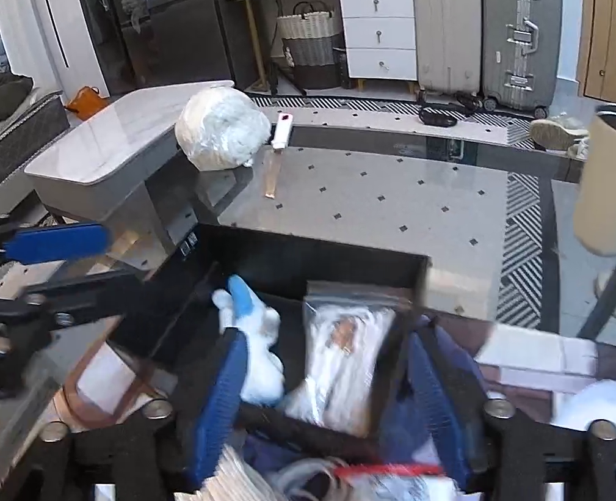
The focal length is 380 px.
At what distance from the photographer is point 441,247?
326mm

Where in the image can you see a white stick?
(280, 133)

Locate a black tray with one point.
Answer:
[311, 252]

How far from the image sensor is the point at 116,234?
1.395ft

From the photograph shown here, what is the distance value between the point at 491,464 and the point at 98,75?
3.255 m

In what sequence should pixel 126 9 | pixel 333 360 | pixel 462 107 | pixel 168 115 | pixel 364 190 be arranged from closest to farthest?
pixel 333 360 → pixel 364 190 → pixel 168 115 → pixel 462 107 → pixel 126 9

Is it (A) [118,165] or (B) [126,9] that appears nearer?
(A) [118,165]

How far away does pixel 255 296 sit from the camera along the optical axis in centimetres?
28.4

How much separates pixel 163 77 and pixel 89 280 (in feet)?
7.964

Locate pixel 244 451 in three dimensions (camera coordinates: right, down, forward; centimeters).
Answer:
(-4.2, 12.8, 21.4)

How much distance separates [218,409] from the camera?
0.275 feet

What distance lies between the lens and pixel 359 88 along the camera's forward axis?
1.753 meters

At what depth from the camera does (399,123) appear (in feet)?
4.736

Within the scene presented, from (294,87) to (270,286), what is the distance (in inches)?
75.68

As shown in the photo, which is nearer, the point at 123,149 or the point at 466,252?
the point at 466,252

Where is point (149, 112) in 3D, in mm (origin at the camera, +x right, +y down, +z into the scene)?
(-498, -425, 1036)

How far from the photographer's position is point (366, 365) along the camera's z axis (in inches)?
8.19

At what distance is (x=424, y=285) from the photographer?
20.0 centimetres

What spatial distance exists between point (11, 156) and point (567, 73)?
109.81 inches
